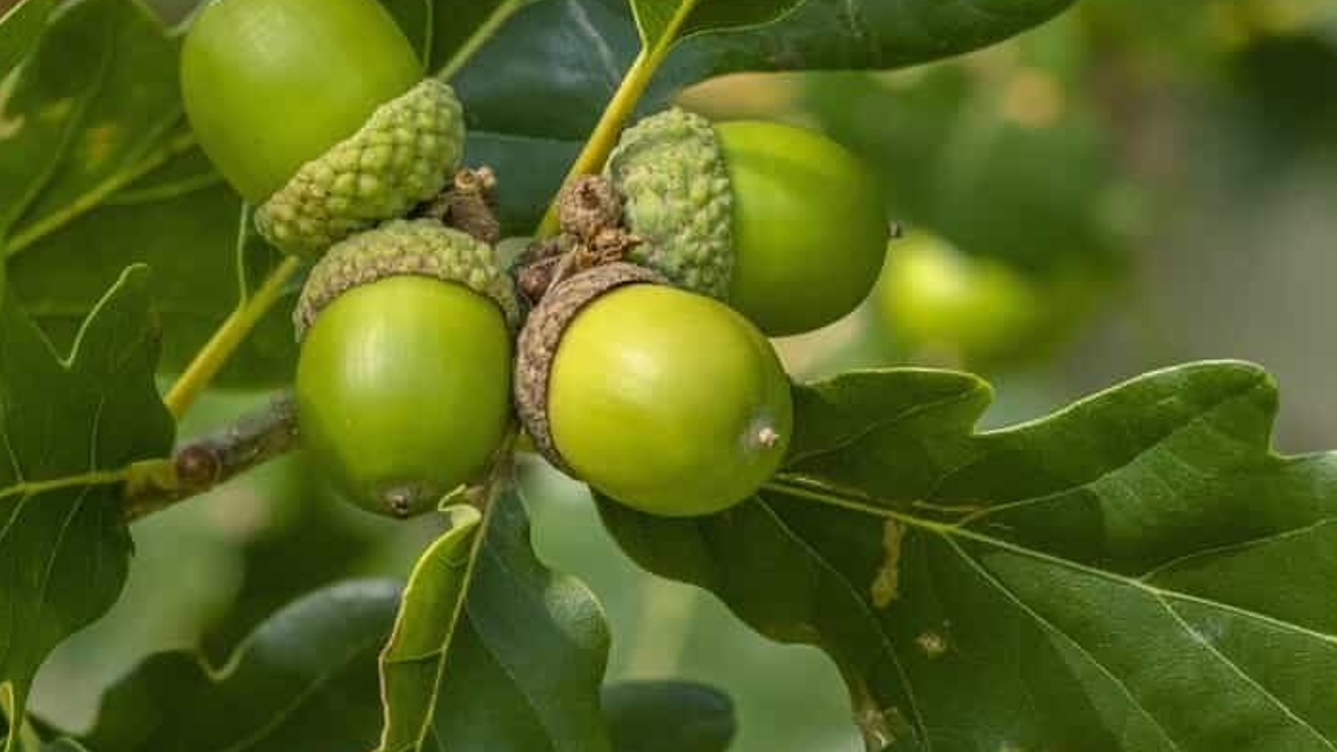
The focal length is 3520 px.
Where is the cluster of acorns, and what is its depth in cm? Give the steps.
Location: (517, 310)
Opposite edges: (194, 127), (790, 381)
Apparent span = sqrt((790 - 194)^2 + (381 - 127)^2) = 648 px
Physical span: about 4.9 cm
Distance from the camera = focal length * physical span / apparent span = 3520 * 4.9 / 648 = 26.6 cm
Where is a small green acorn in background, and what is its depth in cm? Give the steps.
Location: (406, 364)
Opposite edges: (391, 513), (421, 222)
Apparent span = sqrt((421 - 391)^2 + (513 - 222)^2) = 293 px
Physical span: about 2.2 cm
Distance from the camera = focal length * physical span / apparent span = 3520 * 2.2 / 293 = 26.4 cm
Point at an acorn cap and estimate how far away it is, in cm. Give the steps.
Location: (406, 263)
Opposite edges: (303, 284), (504, 266)
Apparent span = sqrt((504 - 303)^2 + (284 - 266)^2) = 202 px
Physical span: about 1.5 cm
Distance from the camera = focal length * physical span / apparent span = 3520 * 1.5 / 202 = 26.1 cm
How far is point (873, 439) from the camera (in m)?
0.27
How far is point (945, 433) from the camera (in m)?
0.27
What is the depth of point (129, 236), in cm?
30.6
